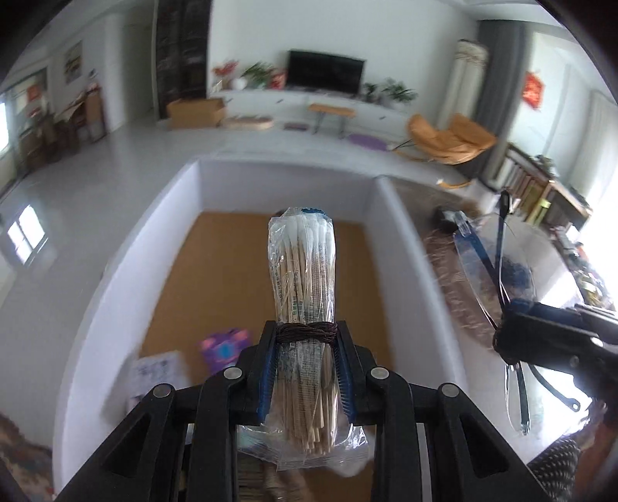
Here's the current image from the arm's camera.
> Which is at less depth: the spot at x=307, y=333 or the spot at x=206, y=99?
The spot at x=307, y=333.
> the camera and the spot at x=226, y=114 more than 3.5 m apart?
Nope.
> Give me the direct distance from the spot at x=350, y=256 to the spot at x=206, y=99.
2.93 m.
